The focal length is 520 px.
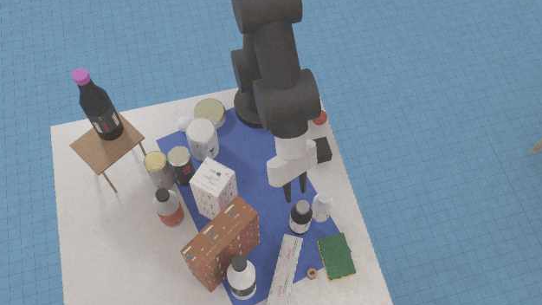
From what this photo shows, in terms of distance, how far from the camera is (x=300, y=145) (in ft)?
3.618

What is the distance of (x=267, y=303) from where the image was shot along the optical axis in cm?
118.9

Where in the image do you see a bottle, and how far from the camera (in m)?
[321,206], 1.229 m

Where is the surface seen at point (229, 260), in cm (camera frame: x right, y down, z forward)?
(-9.1, 23.5, 116.1)

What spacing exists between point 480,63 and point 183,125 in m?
1.832

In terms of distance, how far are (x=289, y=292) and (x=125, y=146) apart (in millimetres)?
504

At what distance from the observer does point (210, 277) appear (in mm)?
1135

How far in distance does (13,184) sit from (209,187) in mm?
1534

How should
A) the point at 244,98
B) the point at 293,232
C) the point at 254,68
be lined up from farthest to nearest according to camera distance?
1. the point at 244,98
2. the point at 293,232
3. the point at 254,68

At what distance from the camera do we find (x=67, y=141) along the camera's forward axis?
1.402 m

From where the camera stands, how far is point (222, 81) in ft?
8.364

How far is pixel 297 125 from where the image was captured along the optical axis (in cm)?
106.3

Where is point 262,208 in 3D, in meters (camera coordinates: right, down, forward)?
(-0.020, 0.140, 1.325)

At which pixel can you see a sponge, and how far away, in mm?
(336, 256), 1245 mm

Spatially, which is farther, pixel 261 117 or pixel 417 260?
pixel 417 260

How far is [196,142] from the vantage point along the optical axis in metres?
1.283

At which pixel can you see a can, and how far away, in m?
(181,165), 1.231 m

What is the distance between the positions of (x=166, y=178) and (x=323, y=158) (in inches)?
15.63

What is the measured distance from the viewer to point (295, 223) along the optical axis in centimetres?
122.4

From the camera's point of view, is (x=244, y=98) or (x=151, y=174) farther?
(x=244, y=98)
